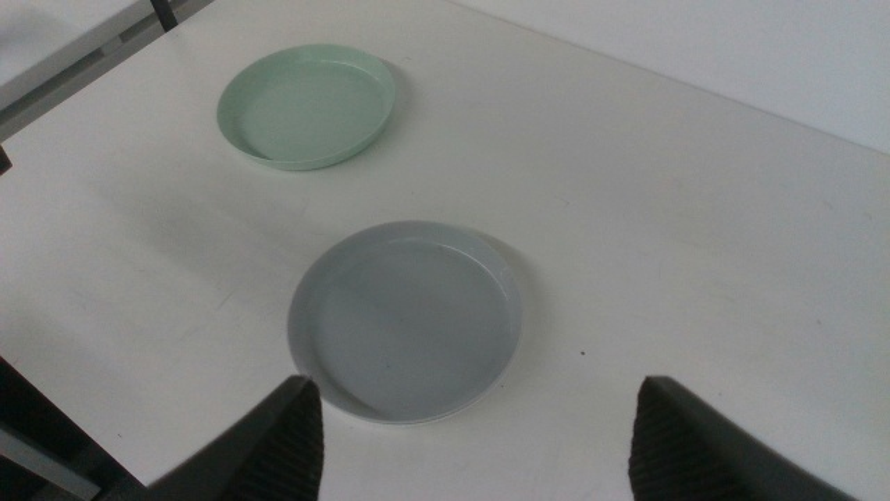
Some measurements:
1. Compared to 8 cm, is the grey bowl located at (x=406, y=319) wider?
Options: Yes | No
Yes
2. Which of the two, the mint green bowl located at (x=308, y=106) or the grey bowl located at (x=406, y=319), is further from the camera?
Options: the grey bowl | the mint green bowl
the mint green bowl
